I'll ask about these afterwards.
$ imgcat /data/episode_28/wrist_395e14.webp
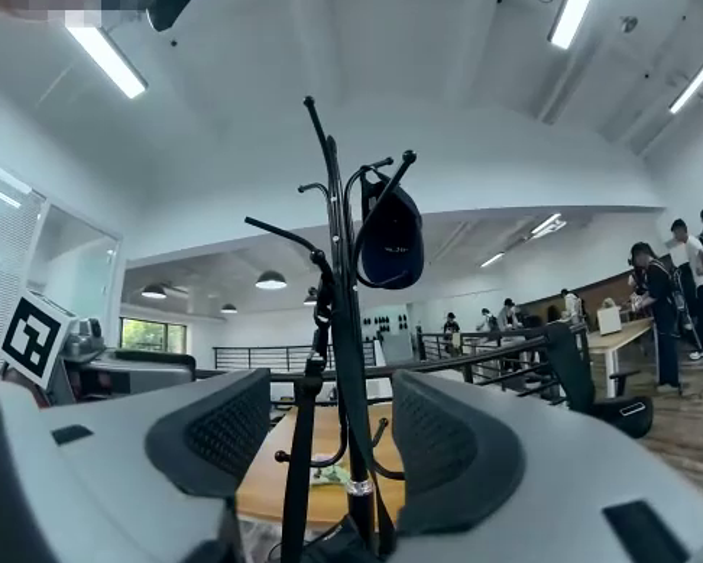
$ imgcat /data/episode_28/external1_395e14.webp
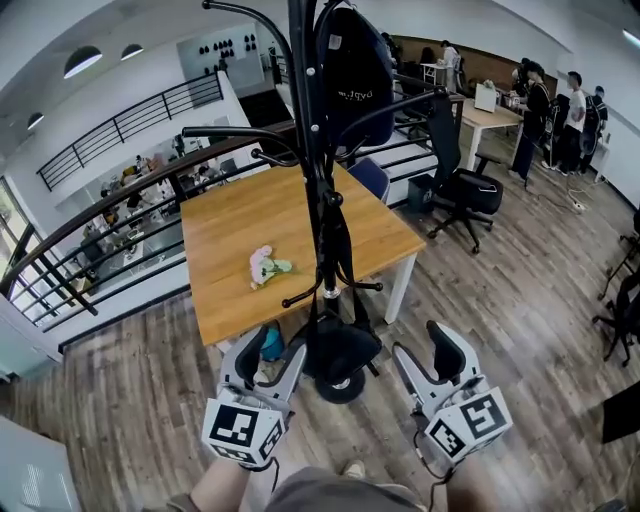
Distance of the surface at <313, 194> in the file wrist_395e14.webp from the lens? ~1.89 meters
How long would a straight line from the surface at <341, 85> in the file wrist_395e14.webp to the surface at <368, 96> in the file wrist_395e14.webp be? ~0.32 meters
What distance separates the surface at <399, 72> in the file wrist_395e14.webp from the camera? ~1.74 meters
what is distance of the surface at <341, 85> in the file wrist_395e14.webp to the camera ~1.86 meters
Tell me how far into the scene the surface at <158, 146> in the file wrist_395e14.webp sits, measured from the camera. ~1.86 meters
